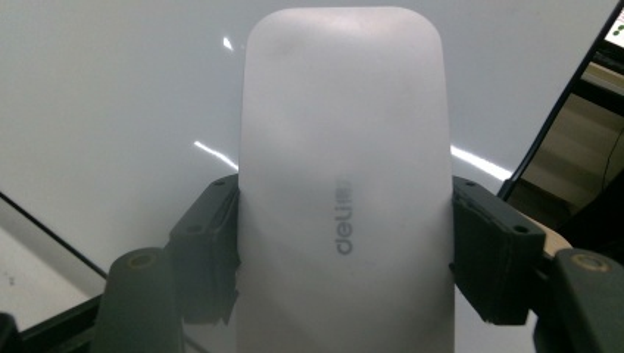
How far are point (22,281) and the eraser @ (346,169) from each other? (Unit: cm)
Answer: 20.4 centimetres
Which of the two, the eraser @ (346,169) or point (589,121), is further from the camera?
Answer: point (589,121)
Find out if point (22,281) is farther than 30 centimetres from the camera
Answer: no
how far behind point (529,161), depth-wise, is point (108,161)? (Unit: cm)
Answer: 3.0 centimetres
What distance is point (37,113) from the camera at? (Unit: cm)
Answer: 18.2 centimetres
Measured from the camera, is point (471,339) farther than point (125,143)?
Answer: yes
